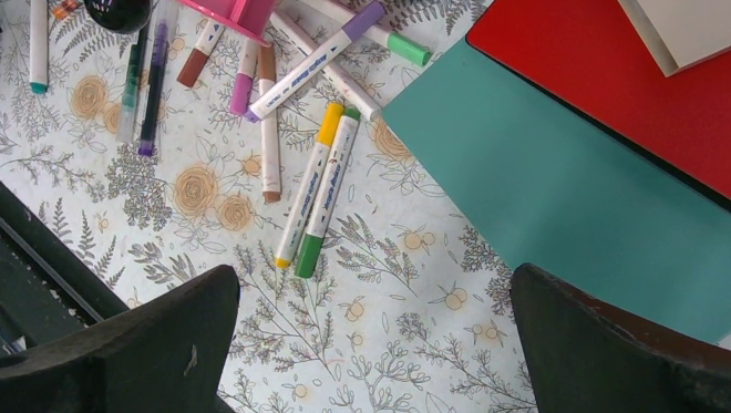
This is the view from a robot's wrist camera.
depth of pixel (295, 365): 0.333m
pixel (147, 343) depth from viewpoint: 0.092m
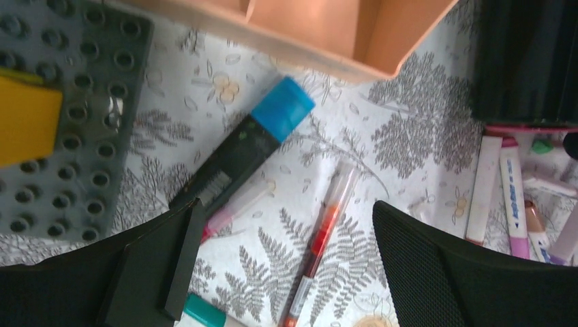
depth of pixel (118, 54): 0.146m
pixel (484, 263) depth from viewpoint: 0.066m
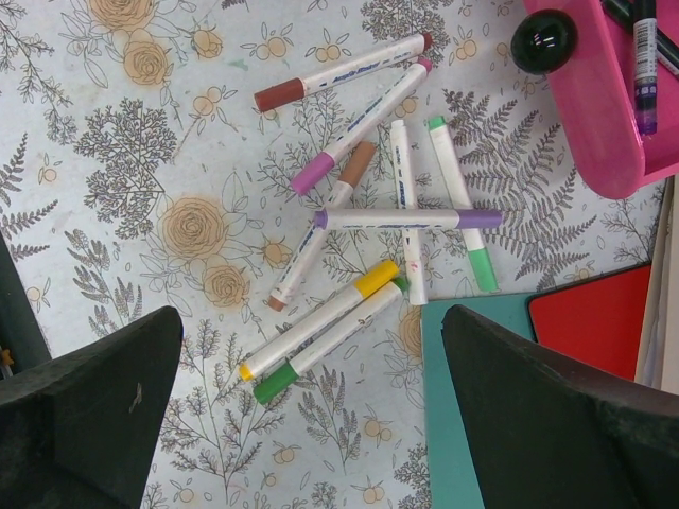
depth of pixel (372, 253): 0.310m
pixel (415, 98) depth from viewpoint: 0.314m
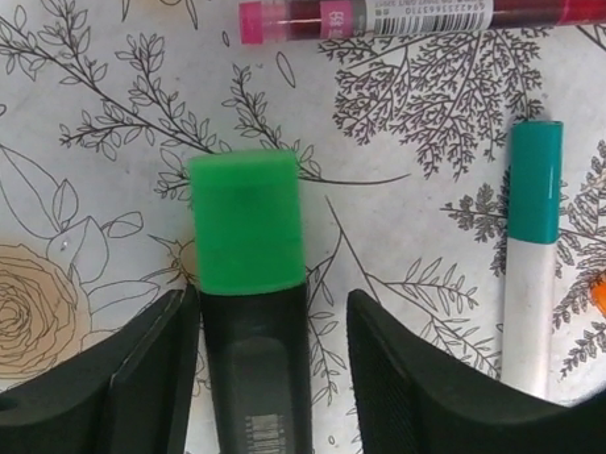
depth of pixel (245, 437): 0.146m
pixel (157, 71) depth from viewpoint: 0.135m
